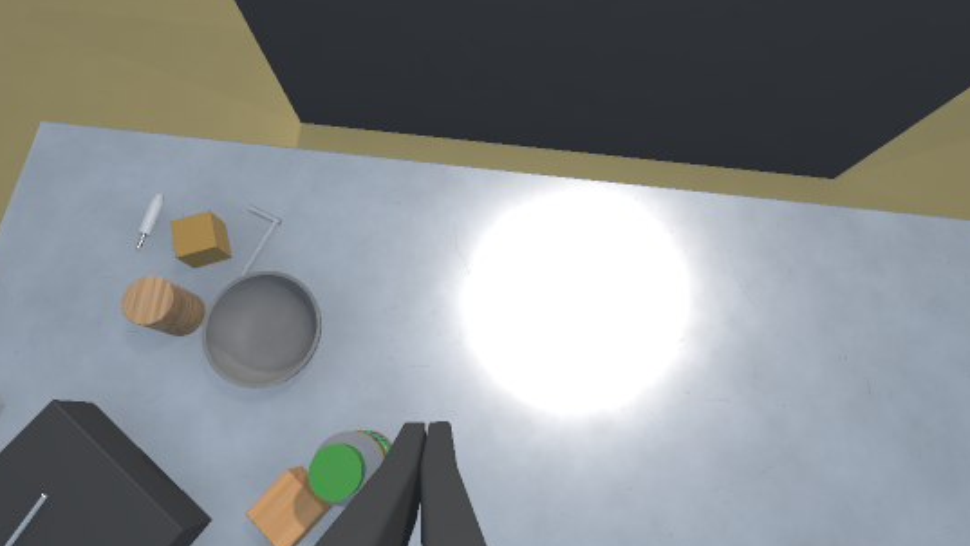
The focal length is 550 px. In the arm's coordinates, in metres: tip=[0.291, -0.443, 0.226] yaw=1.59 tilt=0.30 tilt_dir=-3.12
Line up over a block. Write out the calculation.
Block: at (288, 510)
Spot straight below the gripper: (452, 433)
Offset right in the picture ~ -0.109 m
Offset up in the picture ~ -0.046 m
Picture right, in the arm's axes = (cos(yaw), sin(yaw)) = (cos(1.59), sin(1.59)) = (-0.019, 1.000)
Picture up, in the arm's axes = (-sin(yaw), cos(yaw)) = (-1.000, -0.019)
Move = offset right * picture right + offset up * picture up = -0.109 * (-0.019, 1.000) + (-0.046) * (-1.000, -0.019) = (0.048, -0.108) m
Target = tip + move = (0.291, -0.443) + (0.048, -0.108) = (0.339, -0.551) m
Distance to move = sqrt(0.048**2 + (-0.108)**2) = 0.118 m
Already lined up (within 0.02 m)? 0.118 >= 0.02, so no
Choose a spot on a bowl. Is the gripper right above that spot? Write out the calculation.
Bowl: at (261, 329)
Spot straight below the gripper: (452, 433)
Offset right in the picture ~ -0.151 m
Offset up in the picture ~ 0.080 m
Picture right, in the arm's axes = (cos(yaw), sin(yaw)) = (cos(1.59), sin(1.59)) = (-0.019, 1.000)
Picture up, in the arm's axes = (-sin(yaw), cos(yaw)) = (-1.000, -0.019)
Move = offset right * picture right + offset up * picture up = -0.151 * (-0.019, 1.000) + 0.080 * (-1.000, -0.019) = (-0.077, -0.153) m
Target = tip + move = (0.291, -0.443) + (-0.077, -0.153) = (0.214, -0.596) m
Distance to move = sqrt((-0.077)**2 + (-0.153)**2) = 0.171 m
Lined up (within 0.02 m)? 0.171 >= 0.02, so no
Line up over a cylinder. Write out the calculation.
Cylinder: at (163, 306)
Spot straight below the gripper: (452, 433)
Offset right in the picture ~ -0.203 m
Offset up in the picture ~ 0.089 m
Picture right, in the arm's axes = (cos(yaw), sin(yaw)) = (cos(1.59), sin(1.59)) = (-0.019, 1.000)
Picture up, in the arm's axes = (-sin(yaw), cos(yaw)) = (-1.000, -0.019)
Move = offset right * picture right + offset up * picture up = -0.203 * (-0.019, 1.000) + 0.089 * (-1.000, -0.019) = (-0.085, -0.205) m
Target = tip + move = (0.291, -0.443) + (-0.085, -0.205) = (0.206, -0.648) m
Distance to move = sqrt((-0.085)**2 + (-0.205)**2) = 0.222 m
Already lined up (within 0.02 m)? 0.222 >= 0.02, so no
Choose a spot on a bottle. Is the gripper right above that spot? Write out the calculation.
Bottle: at (345, 463)
Spot straight below the gripper: (452, 433)
Offset right in the picture ~ -0.058 m
Offset up in the picture ~ -0.014 m
Picture right, in the arm's axes = (cos(yaw), sin(yaw)) = (cos(1.59), sin(1.59)) = (-0.019, 1.000)
Picture up, in the arm's axes = (-sin(yaw), cos(yaw)) = (-1.000, -0.019)
Move = offset right * picture right + offset up * picture up = -0.058 * (-0.019, 1.000) + (-0.014) * (-1.000, -0.019) = (0.015, -0.058) m
Target = tip + move = (0.291, -0.443) + (0.015, -0.058) = (0.306, -0.501) m
Distance to move = sqrt(0.015**2 + (-0.058)**2) = 0.060 m
Lined up (within 0.02 m)? 0.060 >= 0.02, so no
